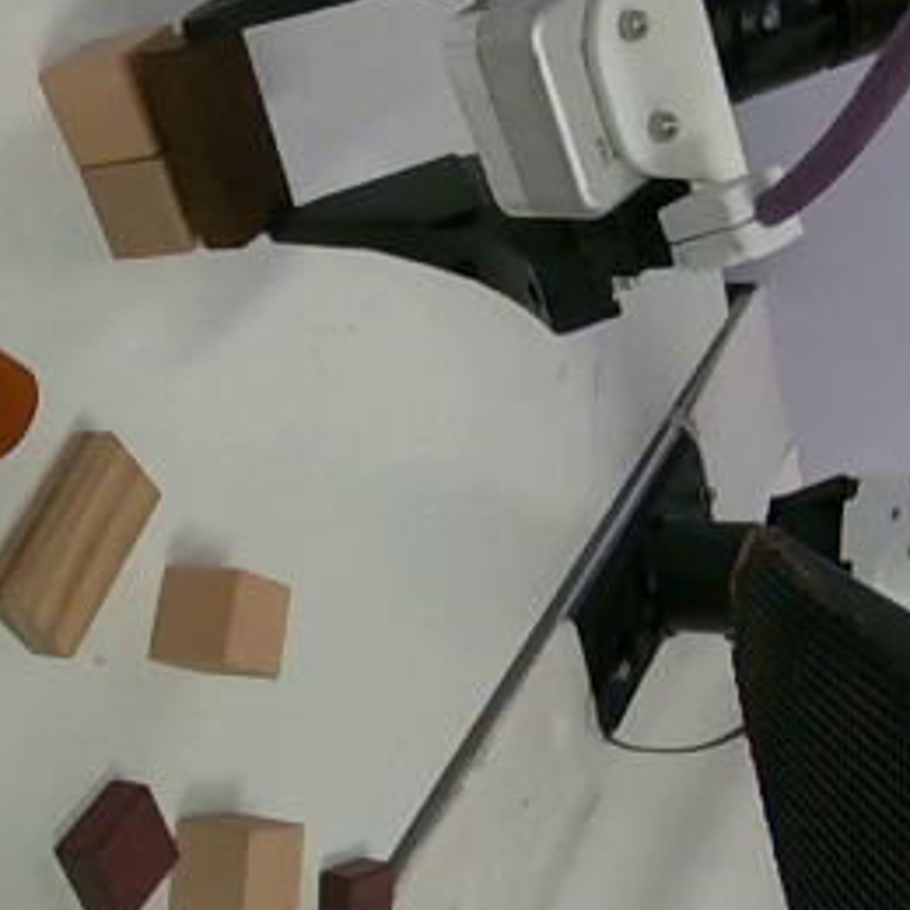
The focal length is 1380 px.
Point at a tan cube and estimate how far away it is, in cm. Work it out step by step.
Pixel: (222, 617)
Edge pixels: (159, 612), (284, 630)
Span in pixels = √((284 − 159)² + (630 − 612)²) = 126 px
Real span ≈ 4.0 cm
Distance from the camera = focal length × real span ÷ span in pixels = 1380 × 4.0 ÷ 126 = 43.8 cm
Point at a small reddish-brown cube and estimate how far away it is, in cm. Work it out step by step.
Pixel: (120, 848)
Edge pixels: (82, 896), (157, 809)
Span in pixels = √((157 − 82)² + (896 − 809)²) = 115 px
Real span ≈ 3.2 cm
Distance from the camera = focal length × real span ÷ span in pixels = 1380 × 3.2 ÷ 115 = 38.4 cm
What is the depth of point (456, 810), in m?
0.582
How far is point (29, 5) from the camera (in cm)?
39.3
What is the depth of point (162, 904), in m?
0.430
